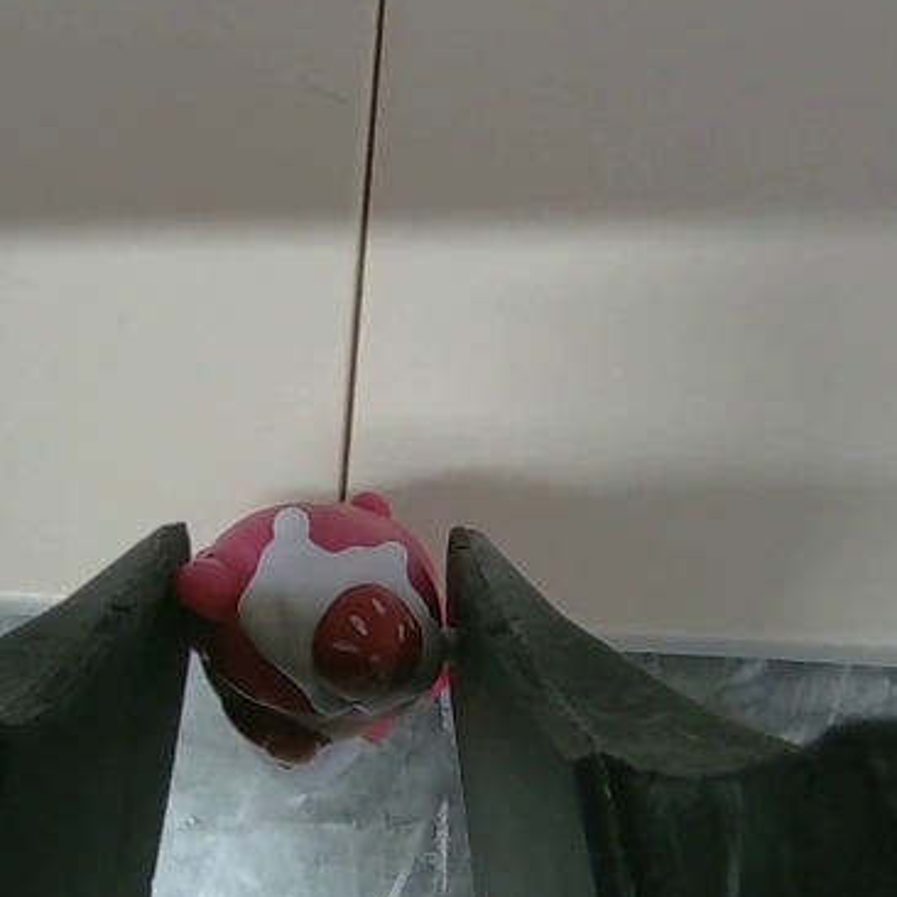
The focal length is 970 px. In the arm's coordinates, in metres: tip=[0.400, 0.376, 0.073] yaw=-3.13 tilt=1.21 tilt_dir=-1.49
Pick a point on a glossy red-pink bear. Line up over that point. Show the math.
Glossy red-pink bear: at (319, 599)
Going straight down, the gripper lands at: (316, 555)
Error right in the picture: about 0.005 m
Error up in the picture: about -0.011 m
Picture right, in the arm's axes = (cos(yaw), sin(yaw)) = (cos(-3.13), sin(-3.13)) = (-1.000, -0.012)
Picture up, in the arm's axes = (-sin(yaw), cos(yaw)) = (0.012, -1.000)
Move = error right * picture right + error up * picture up = 0.005 * (-1.000, -0.012) + (-0.011) * (0.012, -1.000) = (-0.005, 0.011) m
Target = tip + move = (0.400, 0.376) + (-0.005, 0.011) = (0.395, 0.387) m
Distance to move = sqrt((-0.005)^2 + 0.011^2) = 0.012 m
Lined up before moving (within 0.02 m)? 0.012 < 0.02, so yes
